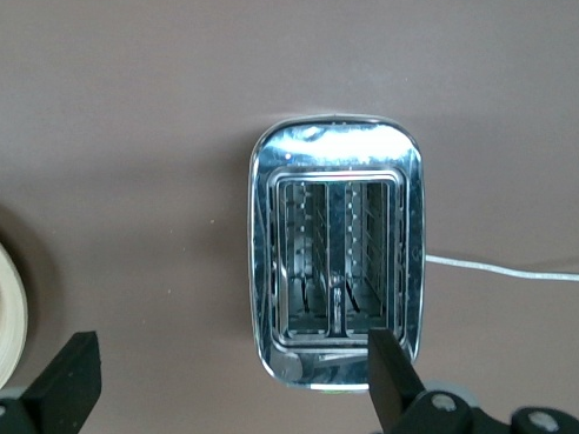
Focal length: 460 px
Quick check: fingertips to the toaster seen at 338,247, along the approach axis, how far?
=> 23.0 cm
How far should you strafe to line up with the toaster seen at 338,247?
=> 7.8 cm to the right
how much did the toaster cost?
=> i can't tell what the toaster cost from a photo.
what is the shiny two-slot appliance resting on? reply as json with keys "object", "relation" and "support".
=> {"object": "toaster", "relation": "on", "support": "plain greyish-brown surface"}
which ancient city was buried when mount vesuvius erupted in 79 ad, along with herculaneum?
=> pompeii
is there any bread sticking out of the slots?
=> no, there's no bread sticking out of the slots.
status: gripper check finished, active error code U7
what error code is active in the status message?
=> the active error code is U7.
